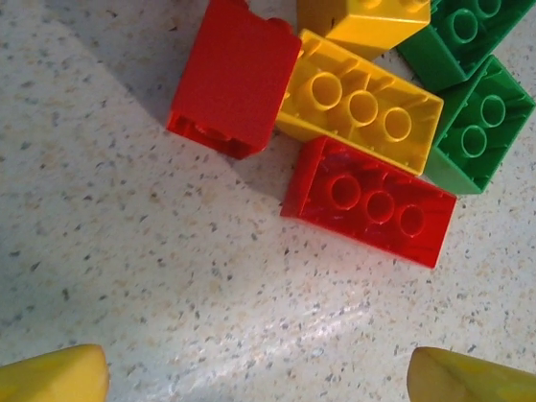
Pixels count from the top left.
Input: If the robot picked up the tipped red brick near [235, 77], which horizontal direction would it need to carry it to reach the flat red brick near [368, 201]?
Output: Right.
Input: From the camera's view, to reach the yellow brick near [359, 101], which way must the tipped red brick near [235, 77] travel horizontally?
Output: Right.
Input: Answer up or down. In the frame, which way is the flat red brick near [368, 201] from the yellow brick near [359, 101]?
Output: Down.
